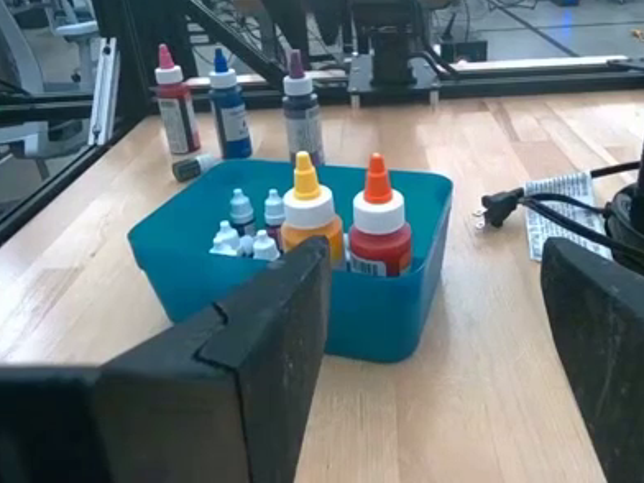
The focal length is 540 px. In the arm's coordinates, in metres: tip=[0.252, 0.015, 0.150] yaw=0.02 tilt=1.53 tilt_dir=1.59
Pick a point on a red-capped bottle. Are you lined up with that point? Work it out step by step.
Red-capped bottle: pixel (378, 235)
Where the gripper would land if it went straight down: below the image
Offset right in the image: about -0.018 m
Offset up in the image: about 0.146 m
Image right, in the arm's axes = (cos(yaw), sin(yaw)) = (cos(0.02), sin(0.02)) = (1.000, 0.020)
Image up, in the arm's axes = (-sin(yaw), cos(yaw)) = (-0.020, 1.000)
Move = offset right * image right + offset up * image up = -0.018 * (1.000, 0.020) + 0.146 * (-0.020, 1.000) = (-0.021, 0.146) m
Target = tip + move = (0.252, 0.015) + (-0.021, 0.146) = (0.231, 0.161) m
Length of the move = sqrt((-0.021)^2 + 0.146^2) = 0.148 m
Lined up (within 0.02 m)? 0.148 >= 0.02, so no
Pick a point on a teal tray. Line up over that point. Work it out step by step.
Teal tray: pixel (378, 304)
Where the gripper would land if it went straight down: below the image
Offset right in the image: about -0.020 m
Offset up in the image: about 0.138 m
Image right, in the arm's axes = (cos(yaw), sin(yaw)) = (cos(0.02), sin(0.02)) = (1.000, 0.020)
Image up, in the arm's axes = (-sin(yaw), cos(yaw)) = (-0.020, 1.000)
Move = offset right * image right + offset up * image up = -0.020 * (1.000, 0.020) + 0.138 * (-0.020, 1.000) = (-0.023, 0.138) m
Target = tip + move = (0.252, 0.015) + (-0.023, 0.138) = (0.229, 0.153) m
Length of the move = sqrt((-0.023)^2 + 0.138^2) = 0.140 m
Lined up before the move (within 0.02 m)? 0.140 >= 0.02, so no
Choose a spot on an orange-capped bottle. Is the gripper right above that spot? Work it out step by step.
Orange-capped bottle: pixel (312, 220)
Where the gripper would land if it went straight down: below the image
Offset right in the image: about -0.053 m
Offset up in the image: about 0.159 m
Image right, in the arm's axes = (cos(yaw), sin(yaw)) = (cos(0.02), sin(0.02)) = (1.000, 0.020)
Image up, in the arm's axes = (-sin(yaw), cos(yaw)) = (-0.020, 1.000)
Move = offset right * image right + offset up * image up = -0.053 * (1.000, 0.020) + 0.159 * (-0.020, 1.000) = (-0.056, 0.158) m
Target = tip + move = (0.252, 0.015) + (-0.056, 0.158) = (0.196, 0.173) m
Length of the move = sqrt((-0.056)^2 + 0.158^2) = 0.168 m
Lined up (within 0.02 m)? 0.168 >= 0.02, so no
